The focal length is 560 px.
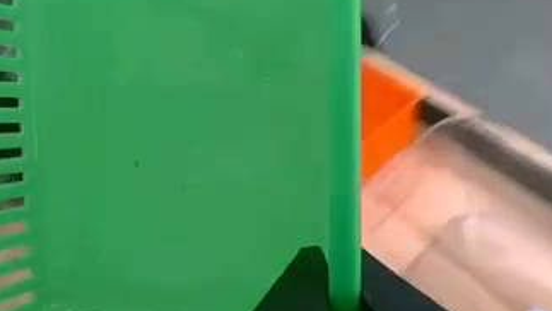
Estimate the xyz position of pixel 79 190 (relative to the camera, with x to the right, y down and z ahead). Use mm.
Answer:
(-67, 12, 188)

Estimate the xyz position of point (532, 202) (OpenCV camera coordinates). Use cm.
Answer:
(21.9, 4.0, 47.0)

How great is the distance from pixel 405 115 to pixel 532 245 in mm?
170

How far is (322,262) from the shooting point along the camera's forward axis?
0.315ft

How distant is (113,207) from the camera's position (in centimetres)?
18.6

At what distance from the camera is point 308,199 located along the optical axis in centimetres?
17.1

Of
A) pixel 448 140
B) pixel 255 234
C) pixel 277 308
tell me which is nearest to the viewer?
pixel 277 308

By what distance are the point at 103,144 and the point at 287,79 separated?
6.6 cm

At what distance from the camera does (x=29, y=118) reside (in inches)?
7.48

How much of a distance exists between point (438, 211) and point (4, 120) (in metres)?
0.39

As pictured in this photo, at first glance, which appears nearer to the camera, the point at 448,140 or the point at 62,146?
the point at 62,146

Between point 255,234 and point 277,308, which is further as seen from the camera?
point 255,234

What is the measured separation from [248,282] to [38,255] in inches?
2.95

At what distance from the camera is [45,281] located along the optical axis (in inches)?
7.53

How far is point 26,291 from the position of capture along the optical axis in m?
0.18

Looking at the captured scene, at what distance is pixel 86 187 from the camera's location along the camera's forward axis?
188mm

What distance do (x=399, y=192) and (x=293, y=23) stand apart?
1.219 ft

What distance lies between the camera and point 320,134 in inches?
6.70

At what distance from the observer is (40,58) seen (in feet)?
0.62

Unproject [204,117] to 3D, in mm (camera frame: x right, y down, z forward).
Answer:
(-23, -12, 179)

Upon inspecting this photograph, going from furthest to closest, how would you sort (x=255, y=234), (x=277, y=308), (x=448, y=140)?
(x=448, y=140), (x=255, y=234), (x=277, y=308)

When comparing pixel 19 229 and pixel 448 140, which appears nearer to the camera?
pixel 19 229

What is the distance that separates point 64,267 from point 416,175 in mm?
395
